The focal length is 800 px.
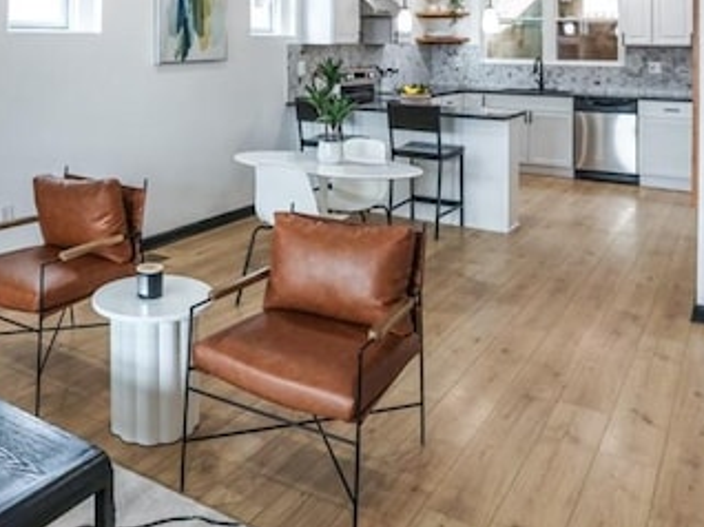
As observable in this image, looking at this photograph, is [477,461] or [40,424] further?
[477,461]

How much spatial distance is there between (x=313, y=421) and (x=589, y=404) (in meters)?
1.17

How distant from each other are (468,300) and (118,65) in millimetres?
2577

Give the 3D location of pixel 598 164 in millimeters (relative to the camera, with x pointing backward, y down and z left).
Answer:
(-8820, -1064, -2535)

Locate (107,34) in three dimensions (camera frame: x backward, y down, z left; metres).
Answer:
(-4.74, -1.43, 1.53)

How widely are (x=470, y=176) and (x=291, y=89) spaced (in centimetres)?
172

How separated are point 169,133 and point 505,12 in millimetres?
5487

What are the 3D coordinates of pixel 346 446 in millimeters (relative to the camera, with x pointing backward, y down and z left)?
(-3015, 650, 35)

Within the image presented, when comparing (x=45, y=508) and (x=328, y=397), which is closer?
(x=45, y=508)

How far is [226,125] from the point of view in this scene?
6.07 meters

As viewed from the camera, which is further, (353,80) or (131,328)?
(353,80)

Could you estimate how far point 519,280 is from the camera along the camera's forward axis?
205 inches

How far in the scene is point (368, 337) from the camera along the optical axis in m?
2.39

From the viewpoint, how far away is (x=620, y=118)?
28.2 feet

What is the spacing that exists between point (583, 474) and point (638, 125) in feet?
20.6

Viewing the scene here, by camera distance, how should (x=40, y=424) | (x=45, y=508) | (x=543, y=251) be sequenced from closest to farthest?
(x=45, y=508) → (x=40, y=424) → (x=543, y=251)

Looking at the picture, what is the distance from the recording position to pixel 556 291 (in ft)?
16.5

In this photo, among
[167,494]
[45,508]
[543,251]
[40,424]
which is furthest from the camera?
[543,251]

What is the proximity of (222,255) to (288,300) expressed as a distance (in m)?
2.58

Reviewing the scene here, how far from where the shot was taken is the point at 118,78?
4.88m

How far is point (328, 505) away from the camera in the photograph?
104 inches

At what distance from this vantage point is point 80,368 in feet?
11.5

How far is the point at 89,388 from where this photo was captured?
10.9 ft
